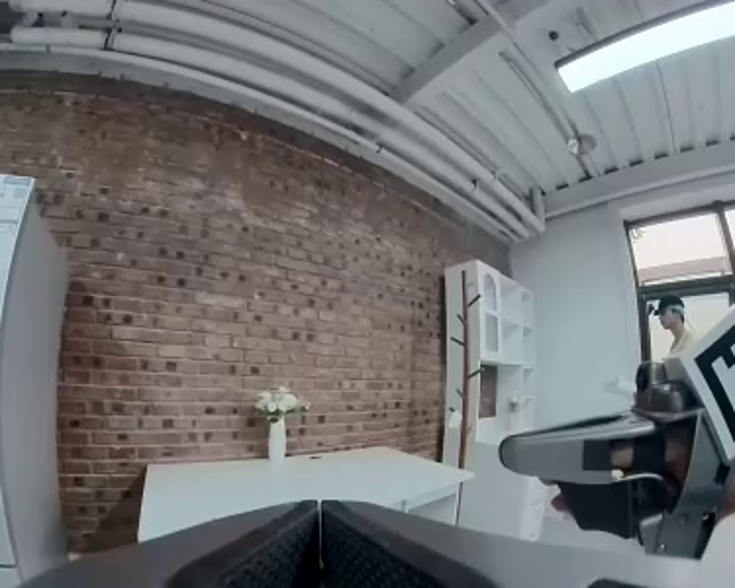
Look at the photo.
(1) Camera-to-pixel (494,298) range, in cm? A rough figure will do. Write numbers in words.
Solution: two hundred sixteen centimetres
(2) Range to pixel (426,420), in cm? A rough figure will do. Write numbers in words.
Solution: one hundred eighty-nine centimetres
(3) Need the farther of pixel (259,355) and pixel (492,471) from the camera.
Solution: pixel (492,471)
(4) Work out how far pixel (516,167) is from the camera's viewpoint. (Unit: cm) A rough figure will do. Write numbers in words.
Solution: two hundred seventy-seven centimetres
(5) For pixel (420,332) and pixel (179,169), whose distance to the camera is larger?
Solution: pixel (420,332)
(6) need distance pixel (426,420) to pixel (259,355)
(Unit: cm) A rough figure will do. Write numbers in words.
Solution: one hundred twenty-four centimetres
